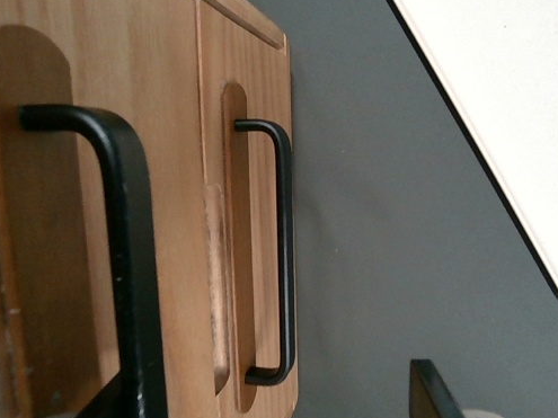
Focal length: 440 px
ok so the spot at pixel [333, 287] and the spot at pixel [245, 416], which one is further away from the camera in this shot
The spot at pixel [333, 287]
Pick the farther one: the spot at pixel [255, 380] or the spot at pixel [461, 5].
The spot at pixel [461, 5]
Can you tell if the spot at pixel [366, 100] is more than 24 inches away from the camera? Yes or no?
No
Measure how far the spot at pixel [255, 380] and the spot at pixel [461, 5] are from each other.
12.3 inches
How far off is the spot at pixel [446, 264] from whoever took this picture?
14.3 inches
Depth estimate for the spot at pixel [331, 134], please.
14.8 inches
